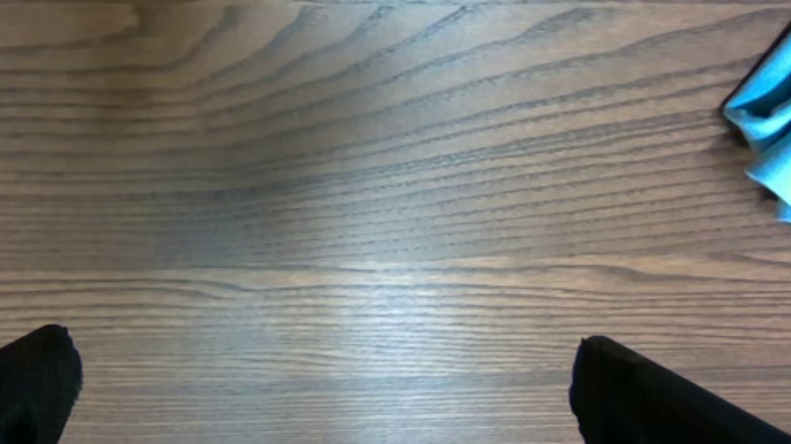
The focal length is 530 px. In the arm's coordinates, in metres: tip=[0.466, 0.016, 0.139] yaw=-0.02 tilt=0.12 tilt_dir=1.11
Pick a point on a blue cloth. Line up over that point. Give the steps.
Blue cloth: pixel (785, 104)
Where the gripper would land: (307, 134)
Offset right in the picture ≈ 0.216 m
Offset up in the picture ≈ 0.015 m
Picture right, in the arm's axes = (cos(yaw), sin(yaw)) = (cos(-0.02), sin(-0.02)) = (1.000, -0.020)
Picture up, in the arm's axes = (-sin(yaw), cos(yaw)) = (0.020, 1.000)
Move = offset right × picture right + offset up × picture up = 0.216 × (1.000, -0.020) + 0.015 × (0.020, 1.000) = (0.216, 0.011) m
New position = tip + move = (0.466, 0.016) + (0.216, 0.011) = (0.682, 0.027) m
Length of the move = √(0.216² + 0.011²) = 0.216 m
Already lined up (within 0.02 m)? 0.216 ≥ 0.02, so no
